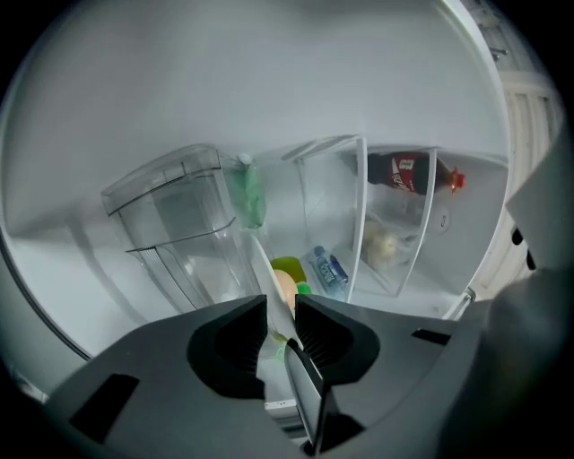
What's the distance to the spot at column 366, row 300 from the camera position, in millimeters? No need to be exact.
345 millimetres.
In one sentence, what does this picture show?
It shows a dark gripper in front of clear shelves holding drinks and other items inside what looks like a white fridge.
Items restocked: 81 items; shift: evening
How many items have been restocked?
81 items
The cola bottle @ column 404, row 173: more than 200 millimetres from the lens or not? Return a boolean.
True
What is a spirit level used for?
A spirit level is used to check whether a surface is perfectly horizontal or vertical.
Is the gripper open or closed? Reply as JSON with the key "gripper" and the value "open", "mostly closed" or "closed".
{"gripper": "mostly closed"}
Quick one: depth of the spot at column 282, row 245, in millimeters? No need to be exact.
497 millimetres.
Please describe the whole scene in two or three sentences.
A dark gripper reaches into a white interior that looks like a fridge, with clear shelves and a clear drawer. A dark drink bottle with a red label, a clear bottle with a blue label and a green item are among the things stored there. Part of a white slatted surface is visible outside on the right.
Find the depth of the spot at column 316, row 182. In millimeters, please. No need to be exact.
434 millimetres.
